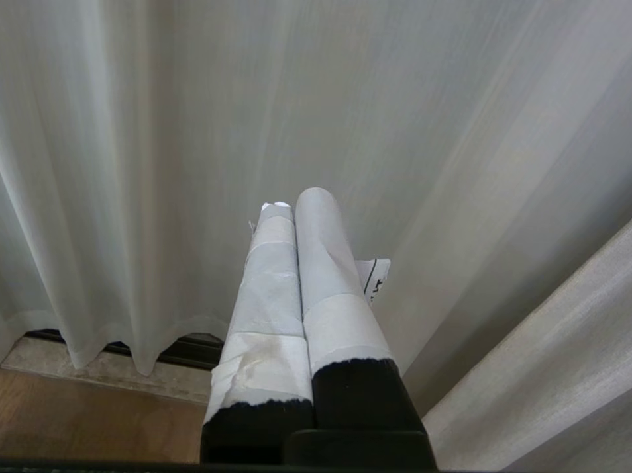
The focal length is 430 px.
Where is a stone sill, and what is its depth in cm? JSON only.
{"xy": [112, 370], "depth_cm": 98.1}
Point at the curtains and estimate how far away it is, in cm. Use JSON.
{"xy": [99, 166], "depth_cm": 57.6}
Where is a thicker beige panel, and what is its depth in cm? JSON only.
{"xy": [595, 344], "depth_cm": 48.4}
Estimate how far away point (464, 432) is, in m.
0.636
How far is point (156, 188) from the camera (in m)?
0.613
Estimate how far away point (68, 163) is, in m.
0.594
